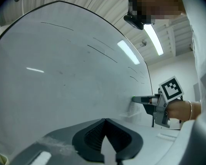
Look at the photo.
Tell me the distance from the viewpoint to the whiteboard located at x=55, y=81.
Answer:
3.7 in
the depth at pixel x=80, y=93?
Answer:
4.7 in
Let me check the distance from pixel x=55, y=60 to the whiteboard located at x=55, y=81.
Answer:
1.8 in
Pixel x=138, y=121 nearer to the lens than pixel x=155, y=73?
Answer:
Yes
